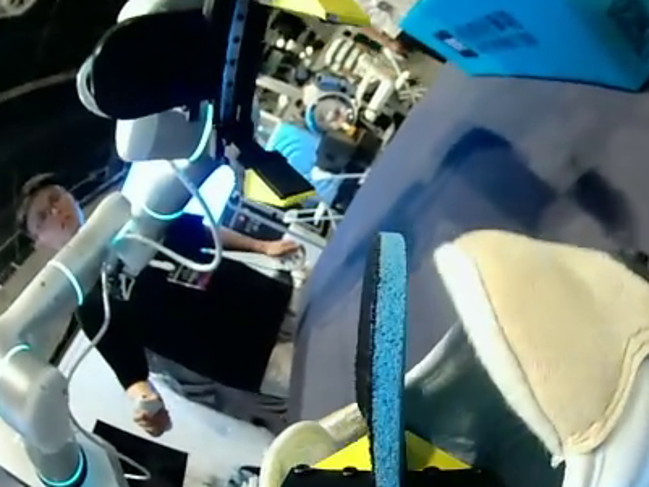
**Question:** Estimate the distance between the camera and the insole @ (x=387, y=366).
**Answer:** About 7.7cm.

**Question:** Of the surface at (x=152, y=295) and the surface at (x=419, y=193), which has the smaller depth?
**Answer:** The surface at (x=419, y=193).

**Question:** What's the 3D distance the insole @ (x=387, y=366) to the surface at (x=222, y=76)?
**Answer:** About 19.5cm.

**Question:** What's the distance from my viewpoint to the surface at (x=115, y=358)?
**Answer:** About 73.8cm.

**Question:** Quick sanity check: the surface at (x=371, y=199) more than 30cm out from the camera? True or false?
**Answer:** True.

